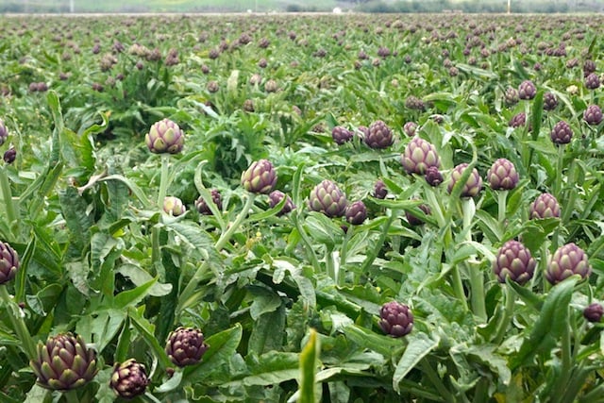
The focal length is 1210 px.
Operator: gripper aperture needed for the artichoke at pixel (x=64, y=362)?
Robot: Somewhere near 0.09 metres.
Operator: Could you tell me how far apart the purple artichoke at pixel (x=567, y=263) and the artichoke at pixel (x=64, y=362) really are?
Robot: ~0.86 metres
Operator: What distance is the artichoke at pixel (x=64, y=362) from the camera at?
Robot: Close to 1.92 metres.
